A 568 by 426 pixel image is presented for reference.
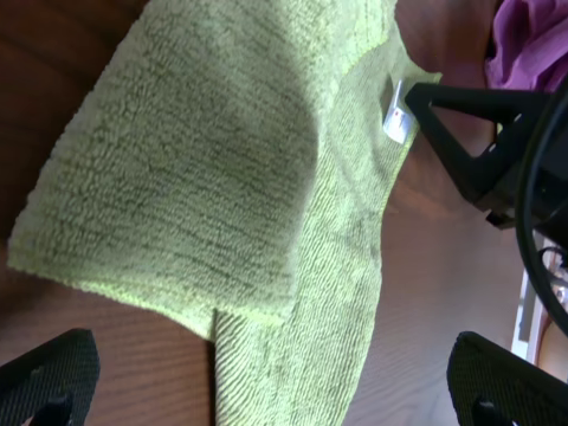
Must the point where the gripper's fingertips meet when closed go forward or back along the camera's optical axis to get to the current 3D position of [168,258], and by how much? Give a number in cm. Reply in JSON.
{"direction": "forward", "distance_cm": 2.1}

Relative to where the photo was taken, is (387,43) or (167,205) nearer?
(167,205)

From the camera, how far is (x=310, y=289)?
17.4cm

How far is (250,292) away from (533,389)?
88 millimetres

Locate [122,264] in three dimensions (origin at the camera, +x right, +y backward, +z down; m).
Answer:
(-0.046, -0.107, 0.015)

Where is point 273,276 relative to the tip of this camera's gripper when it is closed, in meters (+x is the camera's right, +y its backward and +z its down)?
(0.001, -0.045, -0.011)

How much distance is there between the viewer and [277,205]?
139 millimetres

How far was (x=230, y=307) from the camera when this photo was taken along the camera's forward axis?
5.22 inches

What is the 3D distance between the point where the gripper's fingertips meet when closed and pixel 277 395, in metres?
0.074

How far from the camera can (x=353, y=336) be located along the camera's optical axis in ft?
0.606

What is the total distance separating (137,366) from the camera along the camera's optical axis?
0.135 meters

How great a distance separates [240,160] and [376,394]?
25.3 centimetres

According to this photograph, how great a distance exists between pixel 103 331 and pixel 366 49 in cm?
17.7

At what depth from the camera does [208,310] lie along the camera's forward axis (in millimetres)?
142

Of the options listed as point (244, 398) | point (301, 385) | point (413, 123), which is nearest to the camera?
point (244, 398)

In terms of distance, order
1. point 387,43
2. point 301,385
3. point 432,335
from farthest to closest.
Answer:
point 432,335 > point 387,43 > point 301,385

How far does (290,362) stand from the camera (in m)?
0.164

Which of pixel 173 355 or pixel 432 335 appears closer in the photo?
pixel 173 355

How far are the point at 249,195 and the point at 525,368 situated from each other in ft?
0.294

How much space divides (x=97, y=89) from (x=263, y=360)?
11.2cm

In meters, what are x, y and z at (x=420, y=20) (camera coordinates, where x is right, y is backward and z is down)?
(0.098, -0.280, -0.139)

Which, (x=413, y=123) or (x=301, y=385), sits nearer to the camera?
(x=301, y=385)

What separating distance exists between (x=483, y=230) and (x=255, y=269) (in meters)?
0.456

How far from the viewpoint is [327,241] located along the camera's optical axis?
0.180m

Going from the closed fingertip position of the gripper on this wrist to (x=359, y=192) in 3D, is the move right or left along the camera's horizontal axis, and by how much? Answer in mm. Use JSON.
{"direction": "right", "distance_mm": 46}

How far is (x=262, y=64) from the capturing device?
129 mm

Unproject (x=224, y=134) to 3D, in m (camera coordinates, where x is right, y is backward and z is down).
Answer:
(-0.019, -0.124, -0.025)
